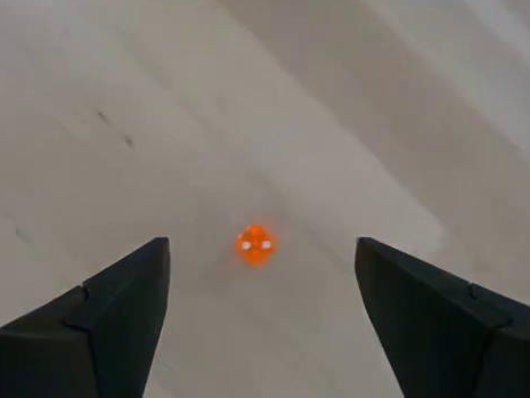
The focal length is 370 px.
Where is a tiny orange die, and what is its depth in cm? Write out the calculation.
Pixel: (257, 244)
Edges: (242, 231), (269, 258)
Apparent size = sqrt((269 - 242)^2 + (258 - 231)^2) = 38 px
Physical size: about 1.7 cm
Depth = focal length * physical size / apparent size = 370 * 1.7 / 38 = 16.6 cm
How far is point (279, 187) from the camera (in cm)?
16.9
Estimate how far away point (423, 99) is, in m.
0.170
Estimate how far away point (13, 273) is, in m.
0.168
